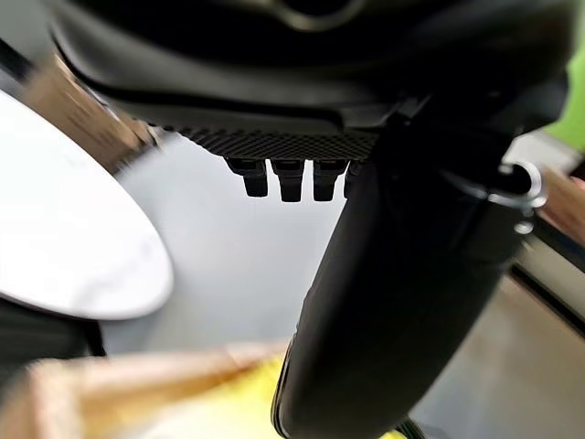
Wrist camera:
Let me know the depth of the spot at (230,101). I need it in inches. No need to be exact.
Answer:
~2 in
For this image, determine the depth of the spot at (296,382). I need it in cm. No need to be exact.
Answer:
~8 cm
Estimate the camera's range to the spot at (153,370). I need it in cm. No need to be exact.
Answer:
~19 cm
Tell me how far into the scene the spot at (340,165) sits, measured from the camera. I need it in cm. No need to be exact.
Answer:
~12 cm
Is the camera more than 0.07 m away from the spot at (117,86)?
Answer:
No
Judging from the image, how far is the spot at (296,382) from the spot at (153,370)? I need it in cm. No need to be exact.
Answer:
~17 cm
